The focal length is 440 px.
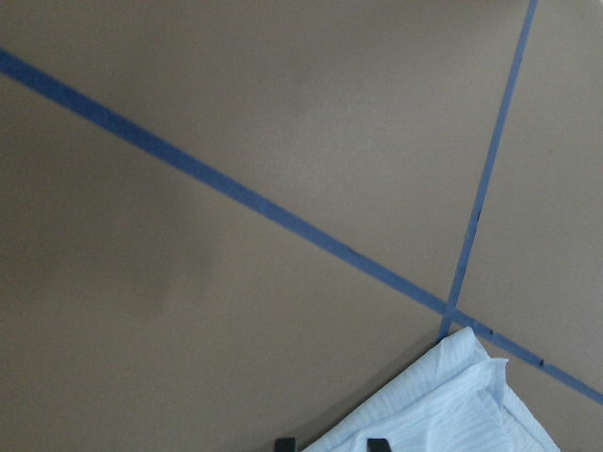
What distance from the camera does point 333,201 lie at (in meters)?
0.251

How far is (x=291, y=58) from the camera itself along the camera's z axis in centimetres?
24.2

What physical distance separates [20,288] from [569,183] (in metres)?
0.395

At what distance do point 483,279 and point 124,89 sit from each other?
0.258m

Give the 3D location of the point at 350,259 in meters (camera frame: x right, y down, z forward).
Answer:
(0.029, 0.018, 0.257)

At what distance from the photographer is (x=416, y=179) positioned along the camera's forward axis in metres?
0.282

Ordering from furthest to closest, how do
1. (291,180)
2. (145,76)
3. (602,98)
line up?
(602,98) > (291,180) > (145,76)

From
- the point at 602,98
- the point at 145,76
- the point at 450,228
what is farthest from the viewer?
the point at 602,98

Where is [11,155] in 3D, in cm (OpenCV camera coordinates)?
(-11.7, -2.9, 17.6)

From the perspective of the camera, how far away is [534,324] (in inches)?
13.38

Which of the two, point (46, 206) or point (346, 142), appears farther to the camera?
point (346, 142)

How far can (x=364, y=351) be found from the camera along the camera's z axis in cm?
26.0

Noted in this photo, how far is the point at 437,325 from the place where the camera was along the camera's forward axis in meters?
0.290

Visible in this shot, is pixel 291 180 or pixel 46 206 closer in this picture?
pixel 46 206

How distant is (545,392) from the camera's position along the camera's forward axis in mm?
343

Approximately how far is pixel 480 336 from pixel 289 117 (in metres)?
0.203

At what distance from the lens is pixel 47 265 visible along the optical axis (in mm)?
182

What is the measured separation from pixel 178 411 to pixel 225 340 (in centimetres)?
3.9

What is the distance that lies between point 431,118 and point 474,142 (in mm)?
43

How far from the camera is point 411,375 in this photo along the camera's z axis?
0.270 metres

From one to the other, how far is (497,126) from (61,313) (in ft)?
1.001

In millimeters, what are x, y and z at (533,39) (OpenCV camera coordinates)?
(186, -152, 350)

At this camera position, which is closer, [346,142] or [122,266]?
[122,266]
